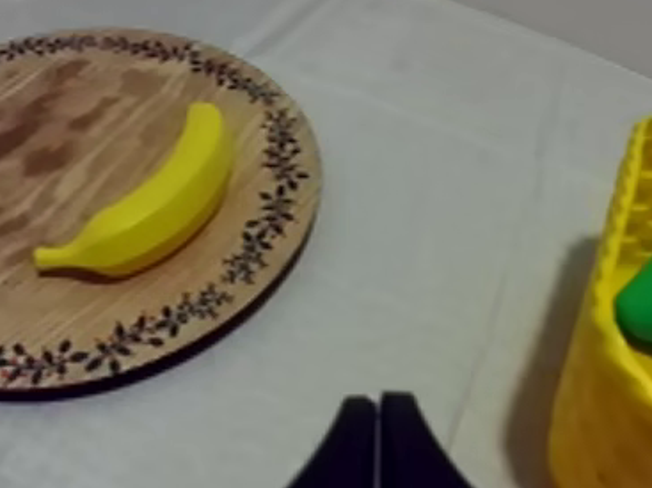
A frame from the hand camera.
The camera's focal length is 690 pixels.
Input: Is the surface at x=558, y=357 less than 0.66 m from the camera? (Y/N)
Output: Y
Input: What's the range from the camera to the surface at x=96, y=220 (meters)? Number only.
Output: 0.325
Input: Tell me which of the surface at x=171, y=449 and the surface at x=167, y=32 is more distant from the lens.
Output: surface at x=167, y=32
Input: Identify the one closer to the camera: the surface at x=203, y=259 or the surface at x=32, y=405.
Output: surface at x=32, y=405
